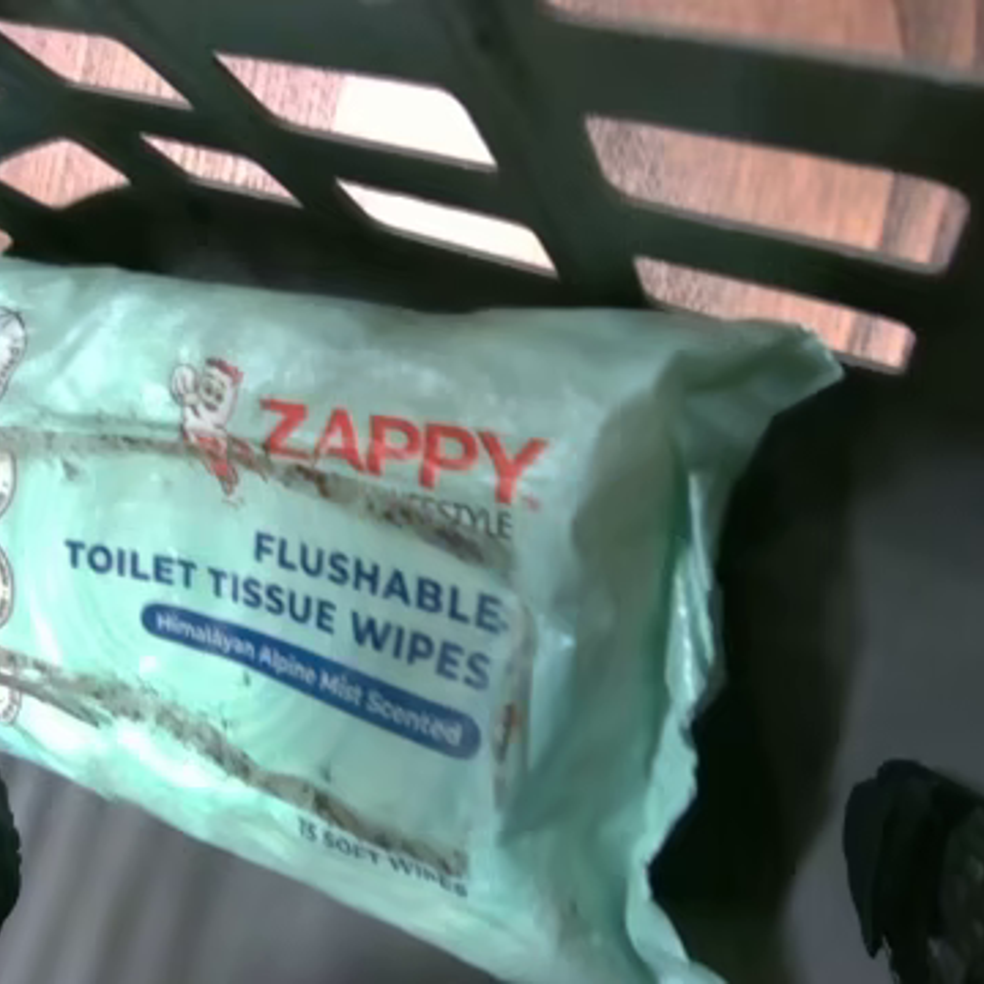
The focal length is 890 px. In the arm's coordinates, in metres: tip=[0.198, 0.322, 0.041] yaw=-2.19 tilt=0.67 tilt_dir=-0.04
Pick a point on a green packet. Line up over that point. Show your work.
Green packet: pixel (321, 523)
Where the gripper would land: (438, 808)
Gap right in the picture: about -0.014 m
Gap up in the picture: about 0.030 m
Picture right, in the arm's axes = (cos(yaw), sin(yaw)) = (cos(-2.19), sin(-2.19)) = (-0.580, -0.814)
Picture up, in the arm's axes = (-sin(yaw), cos(yaw)) = (0.814, -0.580)
Move = gap right * picture right + gap up * picture up = -0.014 * (-0.580, -0.814) + 0.030 * (0.814, -0.580) = (0.033, -0.006) m
Goal = tip + move = (0.198, 0.322) + (0.033, -0.006) = (0.231, 0.316) m
Distance to move = sqrt(0.033^2 + (-0.006)^2) = 0.034 m
Lined up already (within 0.02 m)? 0.034 >= 0.02, so no
